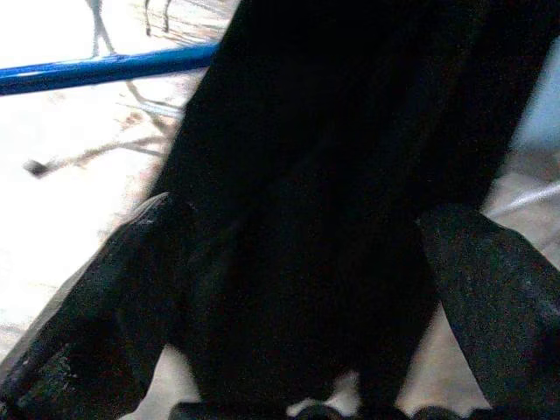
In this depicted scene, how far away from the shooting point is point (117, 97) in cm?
106.3

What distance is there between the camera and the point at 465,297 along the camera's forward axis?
80 mm

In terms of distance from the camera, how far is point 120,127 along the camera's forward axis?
993 millimetres

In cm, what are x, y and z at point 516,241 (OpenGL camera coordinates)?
(4.9, -0.7, -7.3)

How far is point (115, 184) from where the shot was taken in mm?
883

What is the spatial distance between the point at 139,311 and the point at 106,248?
14mm

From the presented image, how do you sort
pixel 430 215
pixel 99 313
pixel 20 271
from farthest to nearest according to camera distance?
pixel 20 271
pixel 430 215
pixel 99 313

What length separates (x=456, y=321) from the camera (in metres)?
0.084

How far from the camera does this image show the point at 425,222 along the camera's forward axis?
0.098 m

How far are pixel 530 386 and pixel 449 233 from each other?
35 millimetres

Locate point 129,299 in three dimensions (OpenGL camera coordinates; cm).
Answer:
(-2.7, -1.7, -6.3)

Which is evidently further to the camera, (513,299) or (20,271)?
(20,271)

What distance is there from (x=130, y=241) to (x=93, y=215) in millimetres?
852

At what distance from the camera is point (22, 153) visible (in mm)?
868

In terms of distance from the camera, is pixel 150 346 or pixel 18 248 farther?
pixel 18 248

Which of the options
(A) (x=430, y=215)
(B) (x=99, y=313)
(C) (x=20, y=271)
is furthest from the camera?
(C) (x=20, y=271)

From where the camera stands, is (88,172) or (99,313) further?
(88,172)

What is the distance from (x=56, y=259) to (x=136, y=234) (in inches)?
32.37

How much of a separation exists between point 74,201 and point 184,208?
869mm

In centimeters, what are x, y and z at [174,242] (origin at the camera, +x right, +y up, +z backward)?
(-2.4, -0.9, -8.3)

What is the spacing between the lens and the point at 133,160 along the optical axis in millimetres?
935

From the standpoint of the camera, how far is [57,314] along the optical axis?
58 mm

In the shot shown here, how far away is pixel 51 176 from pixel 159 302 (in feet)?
3.086
